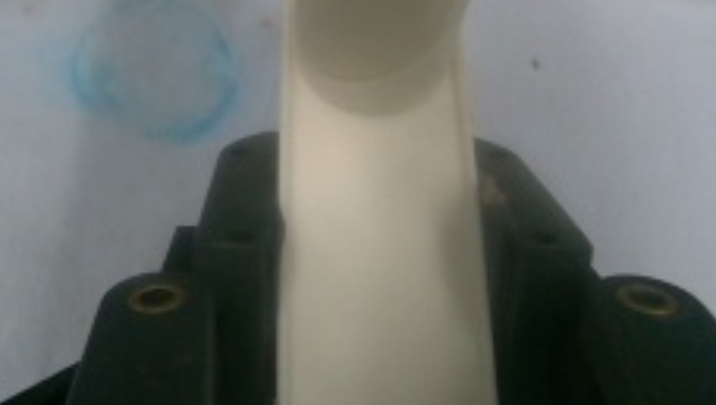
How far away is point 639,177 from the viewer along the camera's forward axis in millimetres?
212

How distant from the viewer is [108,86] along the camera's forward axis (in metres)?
0.188

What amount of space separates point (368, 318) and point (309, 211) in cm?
1.6

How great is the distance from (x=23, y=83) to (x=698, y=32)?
8.41 inches

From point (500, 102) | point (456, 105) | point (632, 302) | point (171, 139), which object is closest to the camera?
point (632, 302)

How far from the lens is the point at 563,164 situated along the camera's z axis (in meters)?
0.208

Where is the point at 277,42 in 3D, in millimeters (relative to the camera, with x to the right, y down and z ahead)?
(-24, -48, 202)

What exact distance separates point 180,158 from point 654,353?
0.145 meters

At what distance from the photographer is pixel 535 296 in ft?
0.262

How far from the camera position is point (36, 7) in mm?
191

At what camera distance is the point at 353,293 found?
0.281 ft

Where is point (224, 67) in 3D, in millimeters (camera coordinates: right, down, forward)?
(-39, -40, 197)

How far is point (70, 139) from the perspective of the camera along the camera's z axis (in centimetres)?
18.2

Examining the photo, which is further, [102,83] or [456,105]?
[102,83]

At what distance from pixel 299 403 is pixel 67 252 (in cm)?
11.7

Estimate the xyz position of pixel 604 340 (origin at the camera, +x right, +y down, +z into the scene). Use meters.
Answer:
(0.024, 0.013, 0.070)

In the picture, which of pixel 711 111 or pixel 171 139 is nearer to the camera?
pixel 171 139

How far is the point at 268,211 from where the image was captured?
0.283 ft

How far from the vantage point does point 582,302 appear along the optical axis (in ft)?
0.257

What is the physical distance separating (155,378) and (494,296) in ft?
0.145

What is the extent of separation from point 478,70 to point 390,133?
0.124 metres

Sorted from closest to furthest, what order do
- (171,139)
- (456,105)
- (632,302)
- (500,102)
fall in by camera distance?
(632,302) → (456,105) → (171,139) → (500,102)

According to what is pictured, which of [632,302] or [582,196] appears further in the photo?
[582,196]
